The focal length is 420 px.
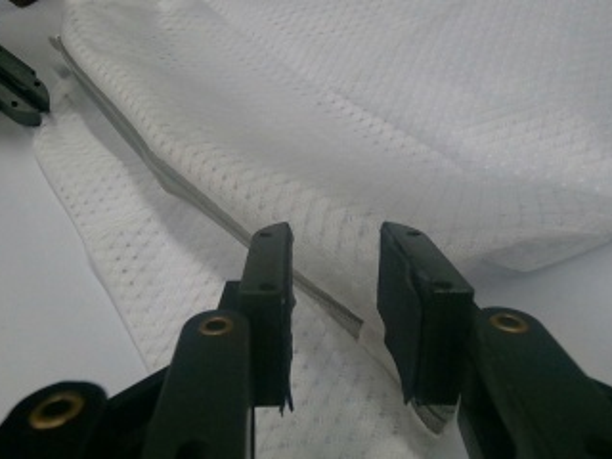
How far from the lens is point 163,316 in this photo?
0.167 metres

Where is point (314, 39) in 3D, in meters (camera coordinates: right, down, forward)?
(0.005, -0.112, 0.244)

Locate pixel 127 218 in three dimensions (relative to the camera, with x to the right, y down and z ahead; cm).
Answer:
(-8.5, -0.5, 19.7)

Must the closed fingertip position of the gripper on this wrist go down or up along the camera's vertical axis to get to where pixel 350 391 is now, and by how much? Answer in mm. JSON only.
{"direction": "down", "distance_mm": 46}

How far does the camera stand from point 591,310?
0.147 metres

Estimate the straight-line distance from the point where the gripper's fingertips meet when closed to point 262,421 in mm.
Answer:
66

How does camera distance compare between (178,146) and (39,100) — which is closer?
(178,146)

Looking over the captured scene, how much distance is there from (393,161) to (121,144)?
13.9 cm

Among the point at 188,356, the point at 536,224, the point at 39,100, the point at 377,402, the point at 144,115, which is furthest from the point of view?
the point at 39,100

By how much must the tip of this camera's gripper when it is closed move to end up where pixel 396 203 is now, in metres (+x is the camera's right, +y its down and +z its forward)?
(0.030, -0.017, 0.056)

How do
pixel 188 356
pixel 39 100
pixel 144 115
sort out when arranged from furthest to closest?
pixel 39 100 > pixel 144 115 > pixel 188 356

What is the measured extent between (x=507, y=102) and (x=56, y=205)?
8.95 inches

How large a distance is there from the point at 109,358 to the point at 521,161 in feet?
0.614

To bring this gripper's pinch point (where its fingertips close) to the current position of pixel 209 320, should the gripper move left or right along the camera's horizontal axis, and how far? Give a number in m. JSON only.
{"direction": "left", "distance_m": 0.023}

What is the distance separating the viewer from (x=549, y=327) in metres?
0.146

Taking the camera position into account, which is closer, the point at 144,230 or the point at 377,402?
the point at 377,402

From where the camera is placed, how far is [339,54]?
0.764 feet

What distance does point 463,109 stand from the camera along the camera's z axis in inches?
7.76

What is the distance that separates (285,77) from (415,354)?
0.191 metres

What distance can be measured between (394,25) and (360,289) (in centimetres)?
17.2

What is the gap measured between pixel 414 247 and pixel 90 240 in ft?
0.535

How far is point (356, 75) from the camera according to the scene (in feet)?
0.727

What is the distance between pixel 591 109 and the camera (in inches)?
7.29

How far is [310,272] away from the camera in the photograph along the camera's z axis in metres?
0.146

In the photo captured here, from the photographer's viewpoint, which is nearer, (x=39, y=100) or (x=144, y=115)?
(x=144, y=115)

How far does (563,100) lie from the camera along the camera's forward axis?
0.625ft

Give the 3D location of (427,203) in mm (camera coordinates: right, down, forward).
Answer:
(49, -10, 169)
